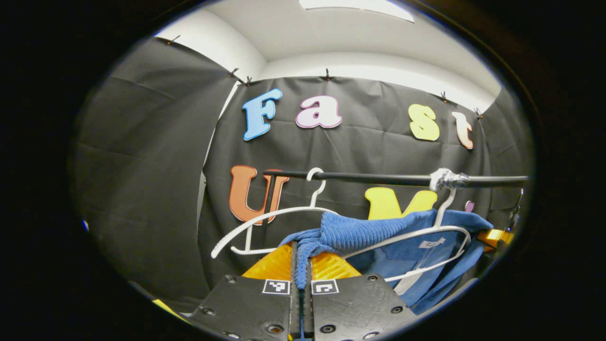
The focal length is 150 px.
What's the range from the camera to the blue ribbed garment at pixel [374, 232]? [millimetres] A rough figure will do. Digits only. 125
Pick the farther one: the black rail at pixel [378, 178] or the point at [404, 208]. point at [404, 208]
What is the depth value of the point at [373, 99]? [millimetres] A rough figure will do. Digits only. 609
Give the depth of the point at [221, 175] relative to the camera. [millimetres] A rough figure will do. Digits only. 686
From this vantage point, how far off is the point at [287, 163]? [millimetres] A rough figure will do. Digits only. 649
